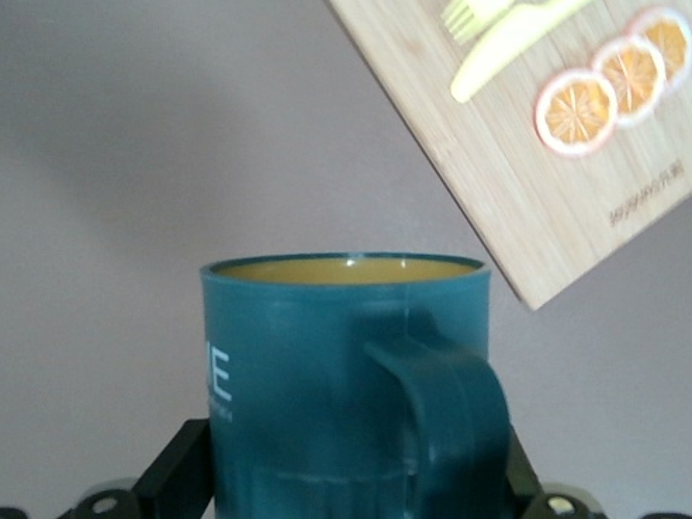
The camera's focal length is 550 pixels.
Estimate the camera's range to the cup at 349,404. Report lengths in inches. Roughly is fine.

4 inches.

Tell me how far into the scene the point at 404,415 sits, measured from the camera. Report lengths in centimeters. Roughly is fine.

11 centimeters.

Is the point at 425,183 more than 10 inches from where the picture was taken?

Yes.

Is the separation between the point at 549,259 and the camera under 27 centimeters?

No.

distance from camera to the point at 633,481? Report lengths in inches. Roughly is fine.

19 inches.

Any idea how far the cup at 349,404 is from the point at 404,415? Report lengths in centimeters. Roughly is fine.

1 centimeter.

